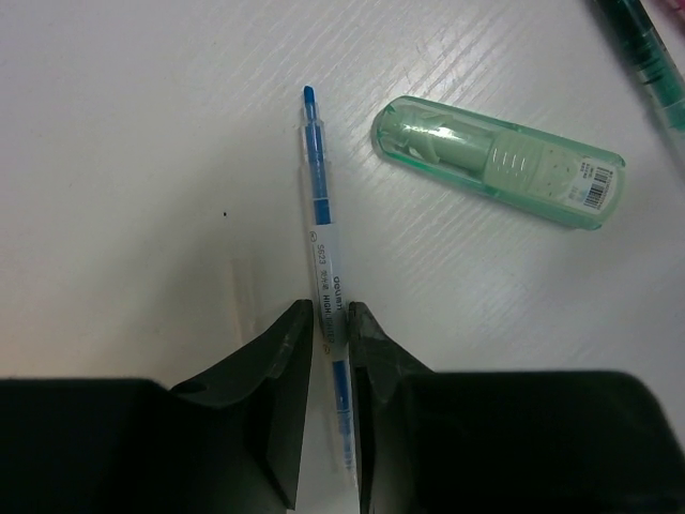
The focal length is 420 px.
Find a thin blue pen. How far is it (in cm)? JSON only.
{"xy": [322, 232], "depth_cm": 14.3}
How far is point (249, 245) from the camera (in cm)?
14.6
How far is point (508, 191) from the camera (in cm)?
13.7
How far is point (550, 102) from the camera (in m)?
0.143
